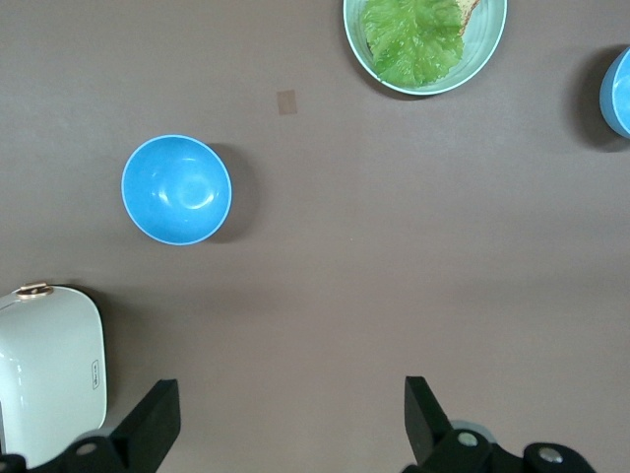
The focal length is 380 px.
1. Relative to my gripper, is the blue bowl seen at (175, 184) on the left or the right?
Confirmed: left.
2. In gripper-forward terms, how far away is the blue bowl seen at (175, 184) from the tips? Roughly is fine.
Looks like 36 cm.
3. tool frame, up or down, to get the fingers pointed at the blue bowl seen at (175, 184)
The gripper should go up.
